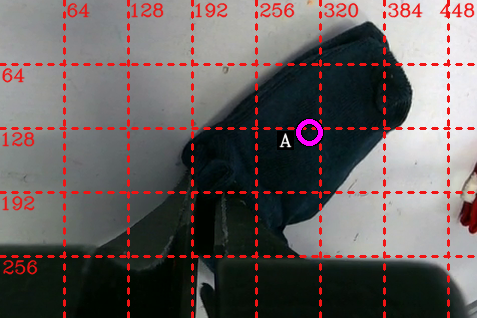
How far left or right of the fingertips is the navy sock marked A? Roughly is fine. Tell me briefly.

40 mm to the right, roughly.

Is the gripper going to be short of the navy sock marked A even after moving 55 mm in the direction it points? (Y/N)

N

